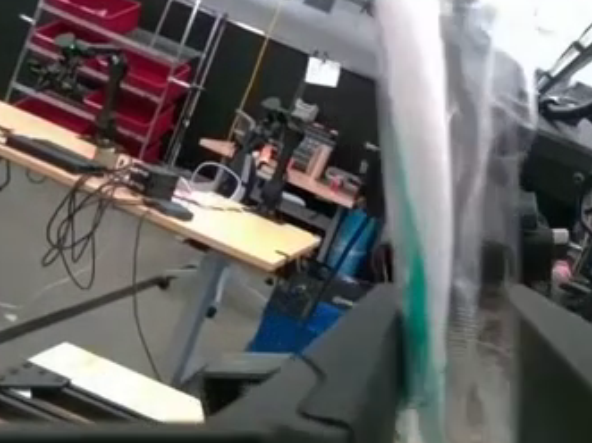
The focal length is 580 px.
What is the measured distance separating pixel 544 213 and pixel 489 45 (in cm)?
20.2

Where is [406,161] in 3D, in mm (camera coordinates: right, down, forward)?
(18, -9, 90)

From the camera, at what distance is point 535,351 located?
80 millimetres

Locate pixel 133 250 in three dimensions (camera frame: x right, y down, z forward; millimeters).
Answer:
(-962, 178, 3754)

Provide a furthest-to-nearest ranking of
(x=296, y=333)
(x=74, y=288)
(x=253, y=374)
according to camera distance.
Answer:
(x=74, y=288) → (x=296, y=333) → (x=253, y=374)

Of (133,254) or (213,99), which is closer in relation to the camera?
(133,254)

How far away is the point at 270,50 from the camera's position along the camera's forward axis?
5064mm

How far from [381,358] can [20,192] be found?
4.693m

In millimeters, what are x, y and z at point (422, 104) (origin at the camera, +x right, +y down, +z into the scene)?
(20, -18, 88)

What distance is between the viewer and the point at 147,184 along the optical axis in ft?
7.136

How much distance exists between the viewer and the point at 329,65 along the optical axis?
4942 mm

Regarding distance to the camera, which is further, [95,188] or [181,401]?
[95,188]

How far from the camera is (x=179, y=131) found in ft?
16.766

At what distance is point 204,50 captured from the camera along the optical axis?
5127 millimetres

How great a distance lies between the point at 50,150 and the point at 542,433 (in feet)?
7.534

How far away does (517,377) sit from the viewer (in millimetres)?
90

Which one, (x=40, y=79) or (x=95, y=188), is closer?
(x=95, y=188)

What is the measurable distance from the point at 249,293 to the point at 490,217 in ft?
11.960

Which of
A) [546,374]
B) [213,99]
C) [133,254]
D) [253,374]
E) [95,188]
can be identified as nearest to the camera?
[546,374]

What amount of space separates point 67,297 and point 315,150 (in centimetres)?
234.4

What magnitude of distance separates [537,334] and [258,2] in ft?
17.851

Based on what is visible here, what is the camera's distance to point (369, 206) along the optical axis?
3742 mm

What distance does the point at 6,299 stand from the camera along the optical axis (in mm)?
2831
